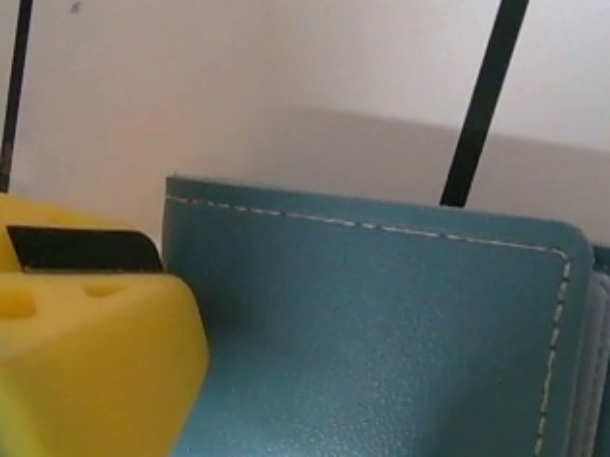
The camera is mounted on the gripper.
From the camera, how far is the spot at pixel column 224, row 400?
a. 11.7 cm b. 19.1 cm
a
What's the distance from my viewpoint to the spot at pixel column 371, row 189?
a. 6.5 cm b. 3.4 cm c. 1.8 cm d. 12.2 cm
d
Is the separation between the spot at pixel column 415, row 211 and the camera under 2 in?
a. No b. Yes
a
